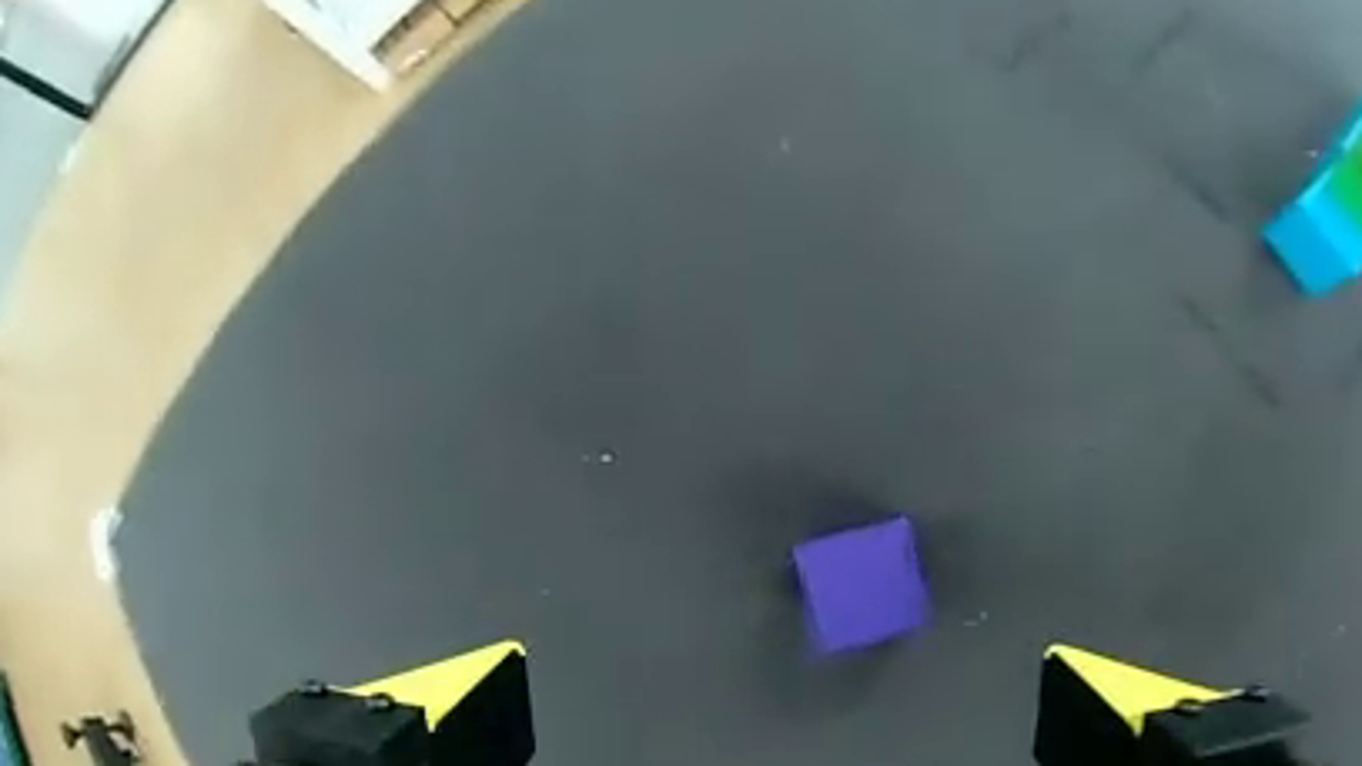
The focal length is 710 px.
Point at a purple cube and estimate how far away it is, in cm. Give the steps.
Position in the image: (861, 583)
Edges: (806, 602), (926, 572)
Apparent size = sqrt((926 - 806)^2 + (602 - 572)^2) = 124 px
True size: about 3.2 cm
Depth = focal length * true size / apparent size = 710 * 3.2 / 124 = 18.3 cm
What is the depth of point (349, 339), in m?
0.257
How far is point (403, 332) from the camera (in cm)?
25.2
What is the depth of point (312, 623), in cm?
24.0
